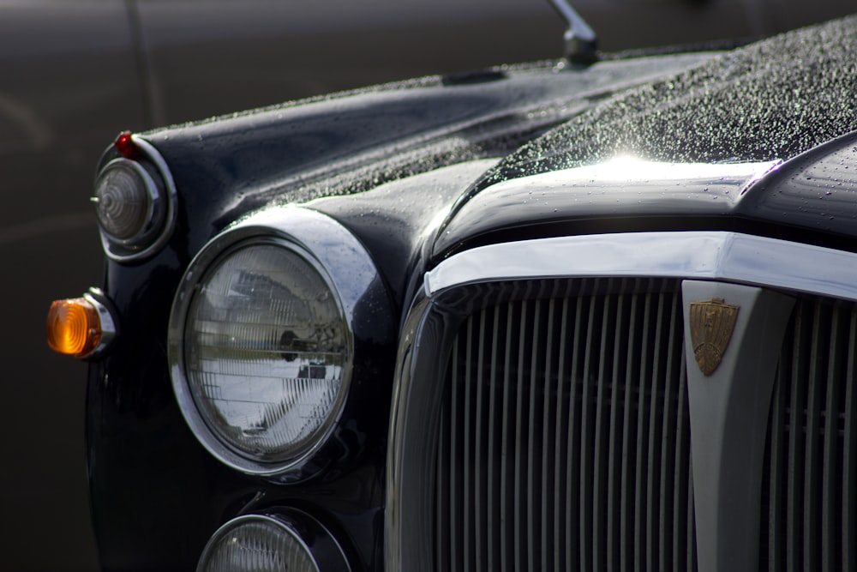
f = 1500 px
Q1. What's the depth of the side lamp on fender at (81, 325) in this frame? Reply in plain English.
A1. The estimated depth of the side lamp on fender at (81, 325) from the camera is 134.2 cm.

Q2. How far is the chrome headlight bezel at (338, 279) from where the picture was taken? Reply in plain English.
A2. The chrome headlight bezel at (338, 279) lies at roughly 119.2 cm from the camera.

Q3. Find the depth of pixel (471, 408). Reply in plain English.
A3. The image puts pixel (471, 408) at a depth of 115.7 cm.

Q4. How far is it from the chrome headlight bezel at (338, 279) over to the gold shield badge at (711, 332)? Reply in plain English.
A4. A string stretched from the chrome headlight bezel at (338, 279) to the gold shield badge at (711, 332) would measure 32.2 cm.

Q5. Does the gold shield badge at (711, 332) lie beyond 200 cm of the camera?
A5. no

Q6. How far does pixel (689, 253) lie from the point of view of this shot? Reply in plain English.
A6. From the lens, pixel (689, 253) is about 102.6 cm away.

